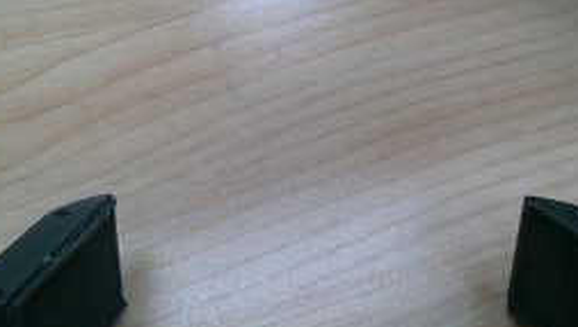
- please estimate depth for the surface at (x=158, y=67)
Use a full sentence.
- Relative to the camera, the surface at (x=158, y=67) sits at a depth of 13.1 centimeters.
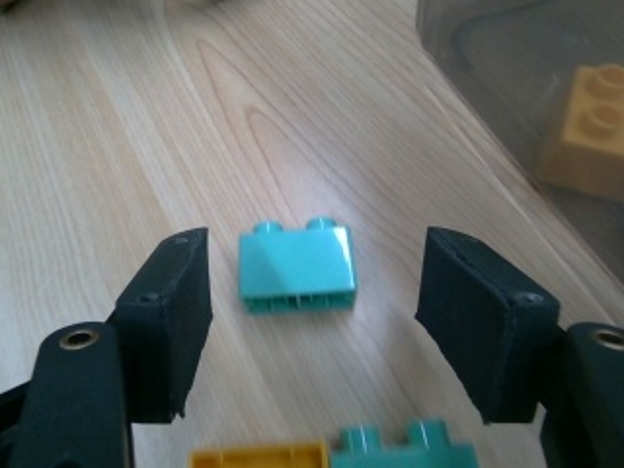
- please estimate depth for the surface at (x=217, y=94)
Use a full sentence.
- Relative to the camera, the surface at (x=217, y=94) sits at a depth of 16.7 centimeters.
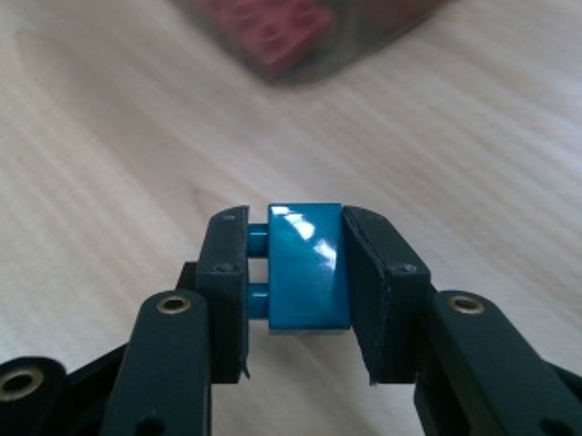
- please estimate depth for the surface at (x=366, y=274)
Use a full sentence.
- Relative to the camera, the surface at (x=366, y=274) sits at a depth of 8.1 centimeters.
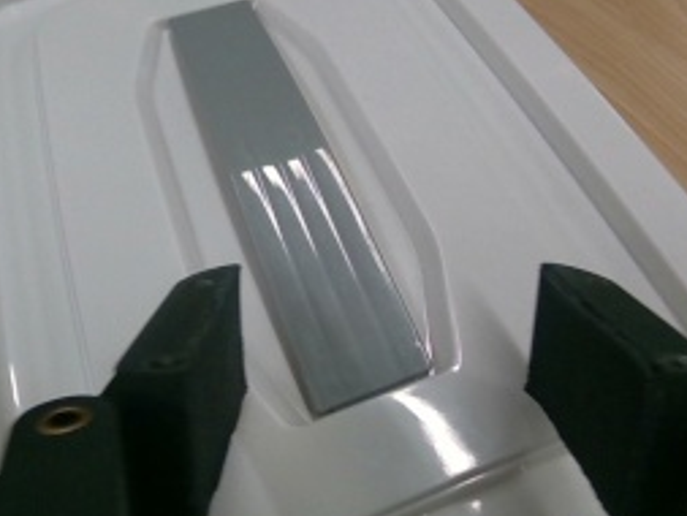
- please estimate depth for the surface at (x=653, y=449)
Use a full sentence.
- Relative to the camera, the surface at (x=653, y=449) sits at a depth of 6.7 centimeters.
